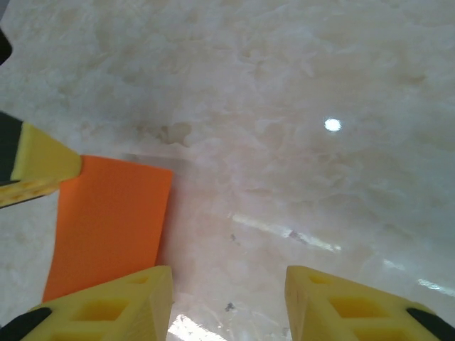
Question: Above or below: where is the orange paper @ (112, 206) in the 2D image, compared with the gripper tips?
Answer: In the 2D image, the orange paper @ (112, 206) is above the gripper tips.

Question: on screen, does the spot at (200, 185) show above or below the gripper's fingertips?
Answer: In the image, the spot at (200, 185) is above the gripper's fingertips.

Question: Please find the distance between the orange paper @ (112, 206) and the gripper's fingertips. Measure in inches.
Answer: I estimate 5.2 inches.

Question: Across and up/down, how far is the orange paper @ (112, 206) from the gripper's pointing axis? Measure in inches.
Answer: Move 3.2 inches to the left and 1.3 inches down.

